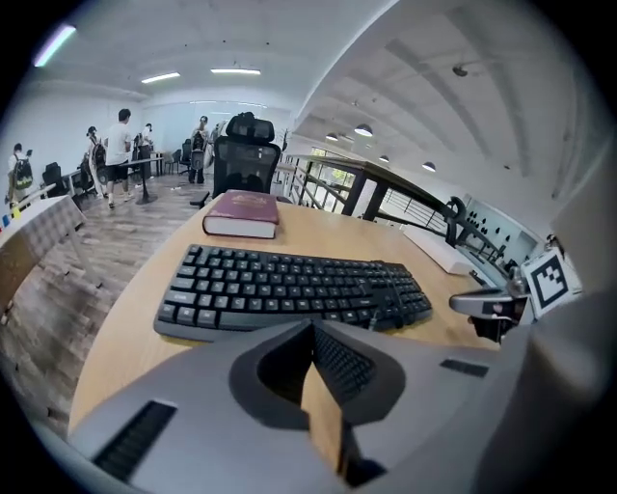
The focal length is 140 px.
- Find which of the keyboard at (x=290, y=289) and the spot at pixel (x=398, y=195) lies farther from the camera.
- the spot at pixel (x=398, y=195)
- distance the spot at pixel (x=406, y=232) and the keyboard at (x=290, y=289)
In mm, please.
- about 720 mm
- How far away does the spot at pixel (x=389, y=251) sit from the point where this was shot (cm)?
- about 44.3 cm
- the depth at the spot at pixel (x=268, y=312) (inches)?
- about 6.1 in
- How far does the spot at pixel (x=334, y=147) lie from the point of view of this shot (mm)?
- about 6191 mm
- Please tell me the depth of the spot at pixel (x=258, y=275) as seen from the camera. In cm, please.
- about 18.3 cm
